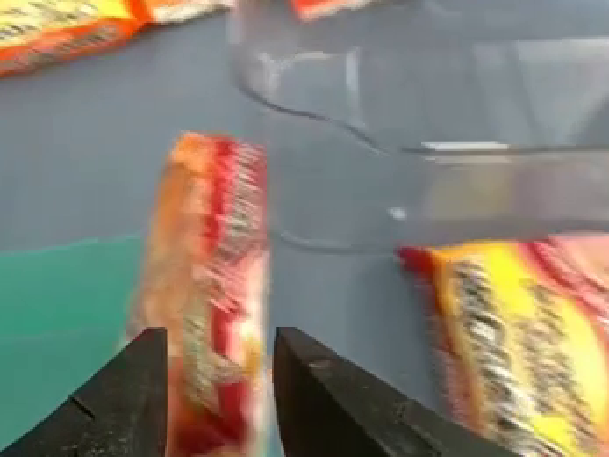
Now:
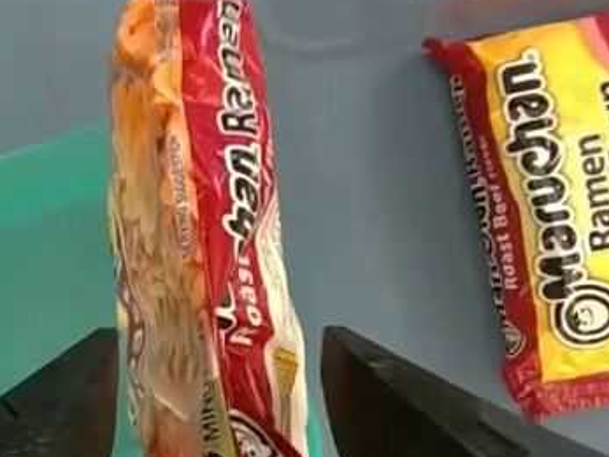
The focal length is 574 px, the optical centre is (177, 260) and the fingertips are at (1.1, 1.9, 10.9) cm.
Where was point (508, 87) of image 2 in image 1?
[459, 278]
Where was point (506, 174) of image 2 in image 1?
[459, 343]
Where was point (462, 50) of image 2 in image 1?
[423, 251]
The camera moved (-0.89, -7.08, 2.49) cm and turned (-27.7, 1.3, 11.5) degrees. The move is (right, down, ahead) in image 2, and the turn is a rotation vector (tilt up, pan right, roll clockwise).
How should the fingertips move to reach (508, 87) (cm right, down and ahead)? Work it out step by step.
In image 1: (459, 278)
Lens distortion: small
Corrected for the turn = (459, 278) rotated by (27.7, -1.3, -11.5) degrees = (448, -82)
Disparity in y = -82 - 87 = -169 px
Pixels from centre = -82 - 260 = -342 px
Depth = (focal length × move down - pixels from centre × move ahead) / disparity = (574 × (-7.08) - (-342) × 2.49) / (-169) = (-4063.92 - (-851.58)) / (-169) = -3212.34 / (-169) = 19.0 cm
Right of the camera ≈ 11.1 cm
Down from the camera ≈ -5.8 cm
From the fingertips = (right, down, depth) - fingertips = (11.1, -5.8, 19.0) - (1.1, 1.9, 10.9) = (10.0, -7.7, 8.1) cm
Would the fingertips close on that exact spot? no
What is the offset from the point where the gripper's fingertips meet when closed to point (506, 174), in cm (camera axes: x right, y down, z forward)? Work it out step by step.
In image 1: (459, 343)
Lens distortion: small
Corrected for the turn = (459, 343) rotated by (27.7, -1.3, -11.5) degrees = (445, -3)
Disparity in y = -3 - 174 = -177 px
Pixels from centre = -3 - 260 = -263 px
Depth = (focal length × move down - pixels from centre × move ahead) / disparity = (574 × (-7.08) - (-263) × 2.49) / (-177) = (-4063.92 - (-654.87)) / (-177) = -3409.05 / (-177) = 19.3 cm
Right of the camera = (x - centre x) × depth / focal length = (506 - 177) × 19.3 / 574 = 11.1 cm
Down from the camera = (y - centre y) × depth / focal length = (174 - 260) × 19.3 / 574 = -2.9 cm
From the fingertips = (right, down, depth) - fingertips = (11.1, -2.9, 19.3) - (1.1, 1.9, 10.9) = (10.0, -4.8, 8.4) cm
Would the fingertips close on that exact spot? no
